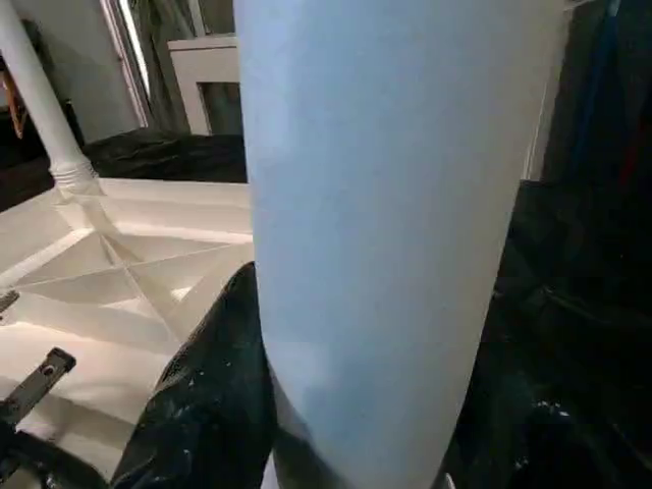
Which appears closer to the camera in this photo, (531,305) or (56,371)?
(56,371)

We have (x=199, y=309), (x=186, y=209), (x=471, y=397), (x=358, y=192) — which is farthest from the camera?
(x=186, y=209)

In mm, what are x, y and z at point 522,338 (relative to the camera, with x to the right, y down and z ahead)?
(33, 16, 68)

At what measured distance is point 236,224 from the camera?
47.4 centimetres

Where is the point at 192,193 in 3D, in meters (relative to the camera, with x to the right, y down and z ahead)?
(-0.184, -0.072, 0.545)

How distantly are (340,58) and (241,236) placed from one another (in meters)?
0.433

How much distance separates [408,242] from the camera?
0.170 feet

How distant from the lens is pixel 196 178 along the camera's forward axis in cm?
71.3

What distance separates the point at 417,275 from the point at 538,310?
0.338 meters

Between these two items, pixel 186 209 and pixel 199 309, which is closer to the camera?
pixel 199 309

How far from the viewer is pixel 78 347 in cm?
32.1

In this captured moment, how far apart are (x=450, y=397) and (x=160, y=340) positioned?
278 mm

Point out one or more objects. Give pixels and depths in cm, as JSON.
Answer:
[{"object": "leg", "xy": [387, 225], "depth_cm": 5.1}]

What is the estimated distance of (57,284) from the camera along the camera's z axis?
35.4 cm

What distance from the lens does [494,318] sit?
0.241 ft

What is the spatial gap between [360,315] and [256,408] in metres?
0.026

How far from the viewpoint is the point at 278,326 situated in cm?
6.5

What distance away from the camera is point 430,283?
5.5 centimetres
